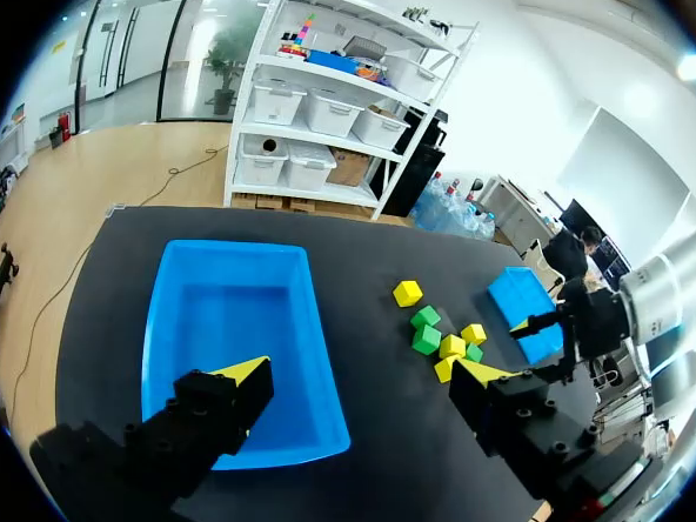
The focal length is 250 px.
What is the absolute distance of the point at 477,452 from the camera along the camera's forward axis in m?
0.24

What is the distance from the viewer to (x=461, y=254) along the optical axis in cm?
59.0

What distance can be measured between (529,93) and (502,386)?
9.674 ft

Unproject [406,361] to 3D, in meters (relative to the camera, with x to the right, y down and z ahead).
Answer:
(0.081, 0.141, 0.321)

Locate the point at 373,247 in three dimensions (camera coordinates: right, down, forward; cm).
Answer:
(4.8, -2.6, 47.1)

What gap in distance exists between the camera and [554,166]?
89.23 inches

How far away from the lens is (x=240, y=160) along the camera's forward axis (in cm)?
138.6

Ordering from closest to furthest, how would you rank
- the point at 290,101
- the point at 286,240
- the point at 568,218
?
the point at 286,240
the point at 290,101
the point at 568,218

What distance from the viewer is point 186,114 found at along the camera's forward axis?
6.703ft

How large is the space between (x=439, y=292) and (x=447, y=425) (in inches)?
9.98

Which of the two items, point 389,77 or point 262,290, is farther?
point 389,77

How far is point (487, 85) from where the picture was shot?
61.01 inches

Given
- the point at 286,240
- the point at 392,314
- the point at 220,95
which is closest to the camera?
the point at 392,314

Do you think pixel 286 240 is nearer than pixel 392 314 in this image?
No

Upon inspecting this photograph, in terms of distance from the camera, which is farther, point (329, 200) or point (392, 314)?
point (329, 200)

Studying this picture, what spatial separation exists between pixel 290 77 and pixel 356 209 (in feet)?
3.84

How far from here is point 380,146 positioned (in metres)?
1.51

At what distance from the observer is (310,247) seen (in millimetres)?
411

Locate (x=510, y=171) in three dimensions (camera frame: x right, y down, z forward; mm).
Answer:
(1855, -1065, 2271)

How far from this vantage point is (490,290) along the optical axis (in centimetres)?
51.0

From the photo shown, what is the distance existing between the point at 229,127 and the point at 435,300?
2.79 metres

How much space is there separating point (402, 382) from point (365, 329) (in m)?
0.09

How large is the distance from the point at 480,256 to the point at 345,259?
0.43m
